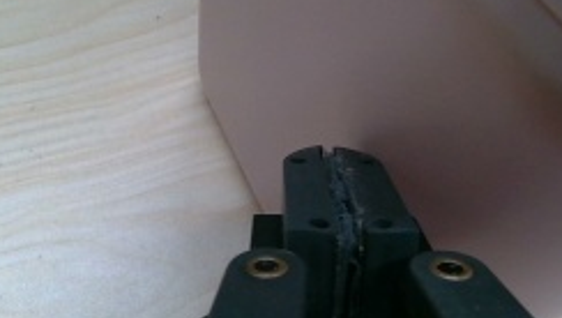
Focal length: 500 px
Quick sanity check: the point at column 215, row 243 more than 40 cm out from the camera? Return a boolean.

false

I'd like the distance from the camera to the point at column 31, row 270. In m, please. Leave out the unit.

0.16

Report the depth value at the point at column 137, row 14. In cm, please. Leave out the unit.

23

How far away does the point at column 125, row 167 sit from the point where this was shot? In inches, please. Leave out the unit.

7

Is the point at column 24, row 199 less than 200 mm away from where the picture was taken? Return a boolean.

true

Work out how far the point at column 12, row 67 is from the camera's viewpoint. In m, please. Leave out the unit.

0.20

